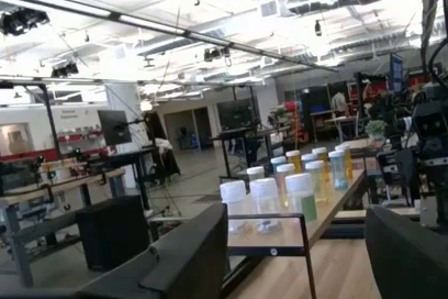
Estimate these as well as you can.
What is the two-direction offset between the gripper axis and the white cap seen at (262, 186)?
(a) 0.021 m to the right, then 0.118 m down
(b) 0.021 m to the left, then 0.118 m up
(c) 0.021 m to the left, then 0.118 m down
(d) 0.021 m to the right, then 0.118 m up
c

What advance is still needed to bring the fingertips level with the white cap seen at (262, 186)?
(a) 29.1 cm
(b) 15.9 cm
a

